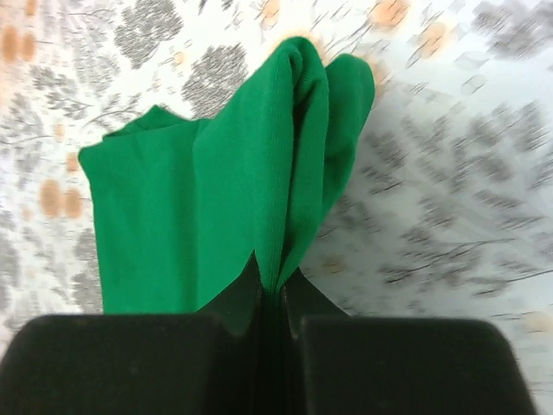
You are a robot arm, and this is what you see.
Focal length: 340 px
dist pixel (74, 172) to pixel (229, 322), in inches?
Around 12.2 in.
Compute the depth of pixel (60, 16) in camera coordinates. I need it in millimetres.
Depth: 316 mm.
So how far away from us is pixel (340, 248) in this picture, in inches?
Roughly 7.6 in from the viewpoint.
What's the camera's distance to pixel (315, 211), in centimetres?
Pixel (315, 211) sits about 10.4 cm away.
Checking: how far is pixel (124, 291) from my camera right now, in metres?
Somewhere near 0.275 m.
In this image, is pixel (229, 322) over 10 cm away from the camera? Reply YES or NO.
NO
